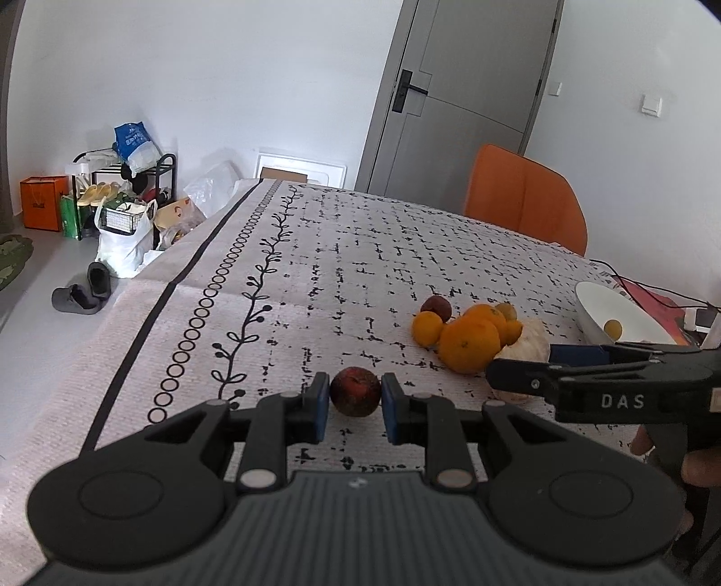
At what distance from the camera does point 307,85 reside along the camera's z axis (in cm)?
139.7

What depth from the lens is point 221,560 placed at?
0.119ft

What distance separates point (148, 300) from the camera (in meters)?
0.20

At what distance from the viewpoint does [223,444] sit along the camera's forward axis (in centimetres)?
8.1

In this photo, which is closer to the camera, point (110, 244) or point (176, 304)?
point (176, 304)

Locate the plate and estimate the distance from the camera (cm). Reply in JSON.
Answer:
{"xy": [600, 298], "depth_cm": 35.6}

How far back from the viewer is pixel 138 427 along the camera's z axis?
13.0cm

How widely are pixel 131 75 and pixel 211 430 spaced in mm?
2069

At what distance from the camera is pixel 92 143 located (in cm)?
135.4

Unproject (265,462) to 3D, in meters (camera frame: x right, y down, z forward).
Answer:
(-0.020, 0.035, 0.065)

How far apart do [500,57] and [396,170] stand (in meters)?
0.90

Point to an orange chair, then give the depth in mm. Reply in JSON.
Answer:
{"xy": [525, 203], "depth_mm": 855}

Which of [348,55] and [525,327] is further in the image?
[348,55]

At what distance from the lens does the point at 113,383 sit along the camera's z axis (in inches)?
5.68

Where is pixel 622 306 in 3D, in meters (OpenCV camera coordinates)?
(0.364, 0.008, 0.356)

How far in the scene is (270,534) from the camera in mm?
44

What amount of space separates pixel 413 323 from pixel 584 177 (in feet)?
4.73

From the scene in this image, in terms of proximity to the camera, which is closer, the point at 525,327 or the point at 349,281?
the point at 525,327

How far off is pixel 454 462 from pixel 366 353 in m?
0.15

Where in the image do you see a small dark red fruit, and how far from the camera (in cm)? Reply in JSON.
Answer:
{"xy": [355, 390], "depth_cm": 13.7}

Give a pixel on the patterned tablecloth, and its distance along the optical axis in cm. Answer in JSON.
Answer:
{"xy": [316, 280], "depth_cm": 27.4}
